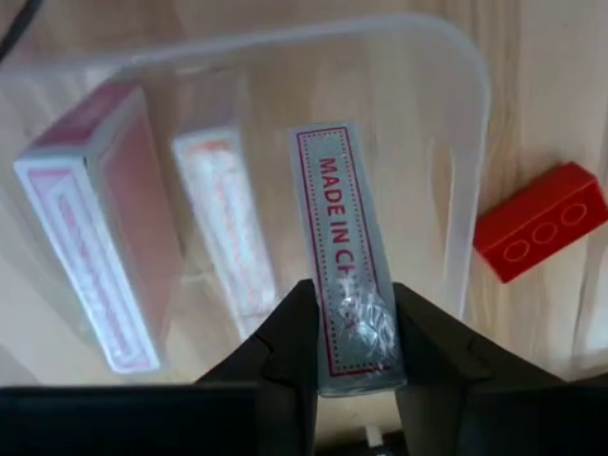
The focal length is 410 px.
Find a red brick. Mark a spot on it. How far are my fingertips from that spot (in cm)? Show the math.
Where the fingertips would meet: at (356, 304), depth ≈ 11.0 cm
Red brick: at (542, 221), depth ≈ 20.7 cm
Ahead = object depth - fingertip depth = 20.7 - 11.0 = 9.7 cm
Right of the fingertips ≈ 10.4 cm
Down from the fingertips ≈ -2.5 cm
Total distance = √(ahead² + right² + down²) = √(9.7² + 10.4² + (-2.5)²) = 14.4 cm
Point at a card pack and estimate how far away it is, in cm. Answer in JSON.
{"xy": [341, 255], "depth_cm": 9.3}
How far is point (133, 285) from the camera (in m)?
0.140
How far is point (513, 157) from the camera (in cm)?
21.0
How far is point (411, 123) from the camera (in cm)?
19.2
